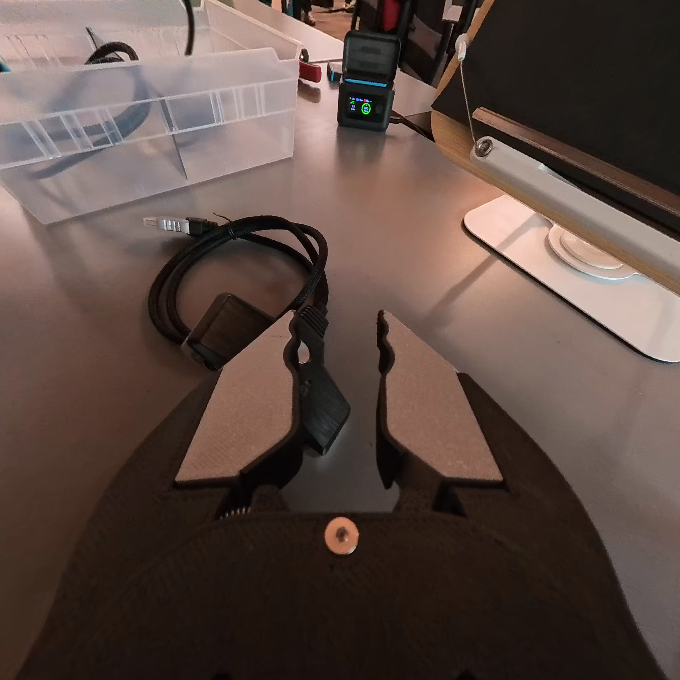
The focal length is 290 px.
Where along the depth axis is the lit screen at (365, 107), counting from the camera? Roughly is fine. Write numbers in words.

forty centimetres

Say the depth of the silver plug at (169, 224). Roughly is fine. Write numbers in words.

twenty-four centimetres

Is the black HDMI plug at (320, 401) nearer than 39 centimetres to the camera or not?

yes

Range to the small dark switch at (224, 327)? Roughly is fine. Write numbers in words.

fourteen centimetres

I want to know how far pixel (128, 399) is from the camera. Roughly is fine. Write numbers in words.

eighteen centimetres

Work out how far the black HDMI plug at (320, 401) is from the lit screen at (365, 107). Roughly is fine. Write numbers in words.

forty-three centimetres

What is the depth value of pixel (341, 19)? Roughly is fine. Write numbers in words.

three hundred ninety-nine centimetres

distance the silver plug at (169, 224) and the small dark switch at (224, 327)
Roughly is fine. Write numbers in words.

seventeen centimetres

